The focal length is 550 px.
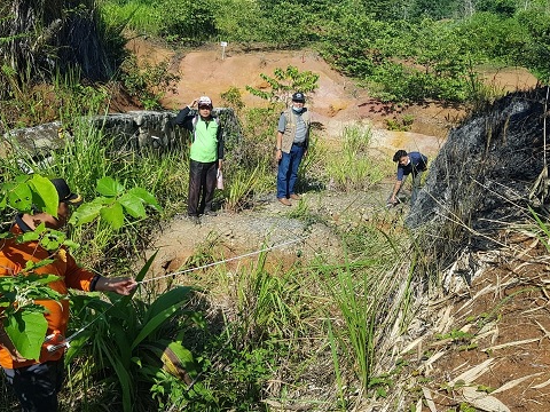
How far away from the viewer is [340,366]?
3165mm

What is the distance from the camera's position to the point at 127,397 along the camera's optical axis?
3.18 meters

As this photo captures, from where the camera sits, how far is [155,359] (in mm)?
3426

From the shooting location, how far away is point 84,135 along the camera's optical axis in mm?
5404

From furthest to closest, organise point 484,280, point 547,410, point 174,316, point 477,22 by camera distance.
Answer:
point 477,22 > point 174,316 > point 484,280 > point 547,410

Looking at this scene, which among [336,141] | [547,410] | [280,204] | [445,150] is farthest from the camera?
[336,141]

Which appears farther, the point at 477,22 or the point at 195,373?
the point at 477,22

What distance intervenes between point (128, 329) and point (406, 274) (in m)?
1.75

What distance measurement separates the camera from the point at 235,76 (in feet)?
42.6

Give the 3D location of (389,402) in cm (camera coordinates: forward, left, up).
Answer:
(277, -56, -97)

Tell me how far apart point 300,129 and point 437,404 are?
14.6ft

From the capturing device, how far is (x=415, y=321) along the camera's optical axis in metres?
3.12

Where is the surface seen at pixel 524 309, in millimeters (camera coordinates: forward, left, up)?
(2830, -1234, -515)

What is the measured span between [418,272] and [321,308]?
29.0 inches

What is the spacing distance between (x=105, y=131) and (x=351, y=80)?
29.1 feet

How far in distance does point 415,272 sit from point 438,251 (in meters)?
0.19

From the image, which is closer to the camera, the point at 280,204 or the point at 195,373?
the point at 195,373

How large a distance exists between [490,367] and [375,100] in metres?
10.7

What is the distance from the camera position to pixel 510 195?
3511mm

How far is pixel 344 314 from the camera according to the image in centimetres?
318

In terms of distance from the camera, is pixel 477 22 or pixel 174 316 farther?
pixel 477 22

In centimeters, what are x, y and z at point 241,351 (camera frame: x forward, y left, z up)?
(355, 22, -94)

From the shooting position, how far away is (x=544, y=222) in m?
3.23
